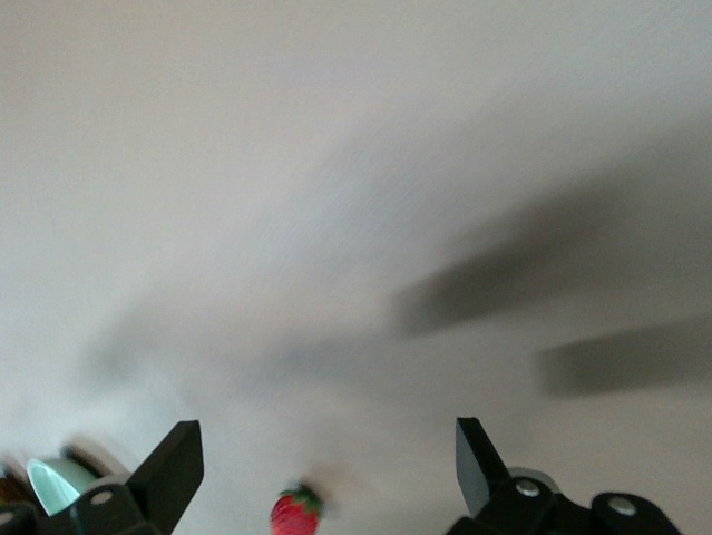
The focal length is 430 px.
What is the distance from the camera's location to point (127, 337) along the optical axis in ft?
1.02

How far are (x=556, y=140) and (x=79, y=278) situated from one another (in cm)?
32.4

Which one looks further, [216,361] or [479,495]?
[216,361]

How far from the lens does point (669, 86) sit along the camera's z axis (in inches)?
4.47

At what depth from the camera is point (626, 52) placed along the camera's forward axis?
0.12 metres

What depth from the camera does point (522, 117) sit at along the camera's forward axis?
0.438 ft

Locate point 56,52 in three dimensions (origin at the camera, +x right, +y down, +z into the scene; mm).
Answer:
(-160, -114, 229)

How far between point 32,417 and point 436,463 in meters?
0.51

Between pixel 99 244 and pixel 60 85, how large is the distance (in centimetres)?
9.7

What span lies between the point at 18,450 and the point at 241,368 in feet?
1.76

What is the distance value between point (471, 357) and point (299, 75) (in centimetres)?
13.0

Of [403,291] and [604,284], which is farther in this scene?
[403,291]

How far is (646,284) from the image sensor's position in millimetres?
134

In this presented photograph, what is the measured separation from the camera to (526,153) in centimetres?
13.6

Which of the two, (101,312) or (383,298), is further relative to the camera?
(101,312)

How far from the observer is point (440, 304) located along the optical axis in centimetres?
17.2

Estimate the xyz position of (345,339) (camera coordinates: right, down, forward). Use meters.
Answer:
(-0.005, 0.034, 0.205)

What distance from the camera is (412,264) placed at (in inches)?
6.75

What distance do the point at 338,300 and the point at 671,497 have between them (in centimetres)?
14.8

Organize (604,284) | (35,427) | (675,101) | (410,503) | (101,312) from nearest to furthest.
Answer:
1. (675,101)
2. (604,284)
3. (410,503)
4. (101,312)
5. (35,427)

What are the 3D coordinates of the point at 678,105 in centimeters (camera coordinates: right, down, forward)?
(8.6, -4.3, 11.4)

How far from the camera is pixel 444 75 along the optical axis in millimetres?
140

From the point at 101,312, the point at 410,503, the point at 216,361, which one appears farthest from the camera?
the point at 101,312
